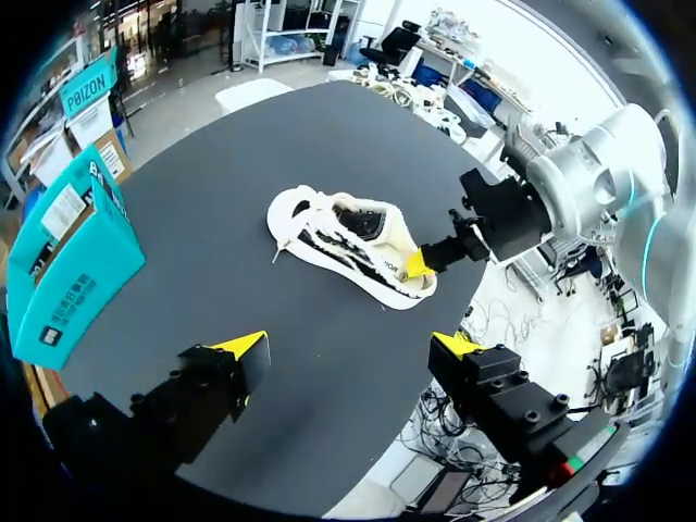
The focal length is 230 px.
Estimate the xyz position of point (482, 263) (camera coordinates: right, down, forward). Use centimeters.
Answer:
(27.3, 1.6, 42.0)

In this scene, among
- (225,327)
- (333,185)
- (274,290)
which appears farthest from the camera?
(333,185)

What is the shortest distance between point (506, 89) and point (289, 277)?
4651 mm

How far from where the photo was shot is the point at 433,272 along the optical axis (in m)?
0.28

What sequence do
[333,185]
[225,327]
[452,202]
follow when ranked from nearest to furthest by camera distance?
[225,327] → [333,185] → [452,202]

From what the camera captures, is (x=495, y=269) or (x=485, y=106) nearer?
(x=495, y=269)

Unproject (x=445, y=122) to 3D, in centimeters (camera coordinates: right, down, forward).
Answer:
(54.6, -76.6, 107.8)

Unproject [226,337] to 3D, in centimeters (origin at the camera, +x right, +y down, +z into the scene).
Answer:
(-15.9, 10.6, 25.2)

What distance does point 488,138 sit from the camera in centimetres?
254.6

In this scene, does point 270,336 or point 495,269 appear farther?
point 495,269

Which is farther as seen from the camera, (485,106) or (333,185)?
(485,106)

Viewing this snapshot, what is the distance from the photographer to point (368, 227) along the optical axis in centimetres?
27.3

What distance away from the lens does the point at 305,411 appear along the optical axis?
0.24 metres

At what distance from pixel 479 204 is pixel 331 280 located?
0.715 feet

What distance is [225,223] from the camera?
32.1cm

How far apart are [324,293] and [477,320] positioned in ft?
4.38

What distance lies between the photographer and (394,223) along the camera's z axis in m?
0.28

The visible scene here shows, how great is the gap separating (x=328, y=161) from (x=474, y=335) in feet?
4.35

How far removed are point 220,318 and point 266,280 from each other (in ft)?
0.28

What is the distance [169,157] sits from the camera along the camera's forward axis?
13.72 inches

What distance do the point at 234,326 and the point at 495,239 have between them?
12.75 inches

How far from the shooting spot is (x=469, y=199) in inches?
8.96

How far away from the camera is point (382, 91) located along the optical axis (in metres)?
1.08
